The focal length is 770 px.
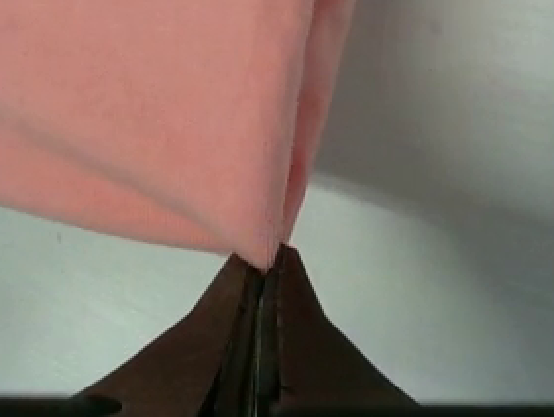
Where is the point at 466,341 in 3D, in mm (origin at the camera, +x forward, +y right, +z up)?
(212, 52, -36)

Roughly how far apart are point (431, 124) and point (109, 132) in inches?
3.26

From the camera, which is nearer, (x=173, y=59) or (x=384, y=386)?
(x=384, y=386)

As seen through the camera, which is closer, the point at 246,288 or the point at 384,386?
the point at 384,386

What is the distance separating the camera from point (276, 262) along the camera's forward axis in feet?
0.435

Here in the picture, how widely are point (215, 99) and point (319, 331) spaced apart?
0.049 meters

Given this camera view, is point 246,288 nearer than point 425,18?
Yes

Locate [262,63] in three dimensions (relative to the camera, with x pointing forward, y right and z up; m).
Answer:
(0.125, -0.002, 0.024)

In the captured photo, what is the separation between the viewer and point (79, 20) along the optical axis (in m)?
0.146

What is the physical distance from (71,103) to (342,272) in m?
0.104

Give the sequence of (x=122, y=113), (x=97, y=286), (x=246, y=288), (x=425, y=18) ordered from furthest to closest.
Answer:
1. (x=97, y=286)
2. (x=425, y=18)
3. (x=122, y=113)
4. (x=246, y=288)

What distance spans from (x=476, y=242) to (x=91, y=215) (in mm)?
98

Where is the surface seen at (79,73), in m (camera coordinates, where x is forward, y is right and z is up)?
(0.147, -0.038, 0.026)

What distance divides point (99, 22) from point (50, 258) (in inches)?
6.90

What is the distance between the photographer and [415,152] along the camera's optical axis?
19.4 cm

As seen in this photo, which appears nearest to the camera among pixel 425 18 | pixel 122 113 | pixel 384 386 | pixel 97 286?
pixel 384 386

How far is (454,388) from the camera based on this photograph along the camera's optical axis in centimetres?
22.1

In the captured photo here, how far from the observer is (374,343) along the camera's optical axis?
0.754ft

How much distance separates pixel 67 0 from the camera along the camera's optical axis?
0.148 m

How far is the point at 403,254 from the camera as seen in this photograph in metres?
0.211

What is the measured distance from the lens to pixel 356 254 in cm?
21.9

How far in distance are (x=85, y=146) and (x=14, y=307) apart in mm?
206

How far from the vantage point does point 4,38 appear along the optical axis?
0.509 ft
